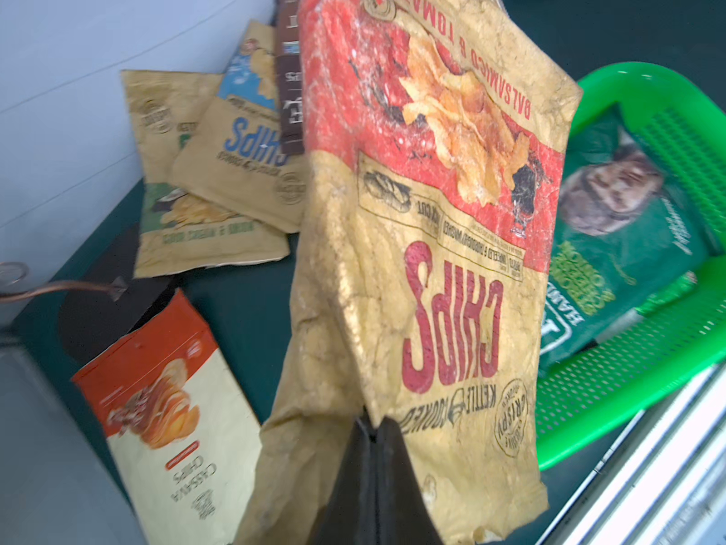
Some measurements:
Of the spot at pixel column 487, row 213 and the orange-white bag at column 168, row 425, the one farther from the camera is the orange-white bag at column 168, row 425.
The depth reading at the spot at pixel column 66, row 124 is 377 mm.
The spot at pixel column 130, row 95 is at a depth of 406 mm.
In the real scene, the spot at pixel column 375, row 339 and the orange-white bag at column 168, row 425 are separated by 460 mm, point to point.
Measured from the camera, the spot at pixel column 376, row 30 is 113 mm away.
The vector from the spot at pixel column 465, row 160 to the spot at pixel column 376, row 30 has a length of 63 mm.
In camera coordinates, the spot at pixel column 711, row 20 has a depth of 368 mm.
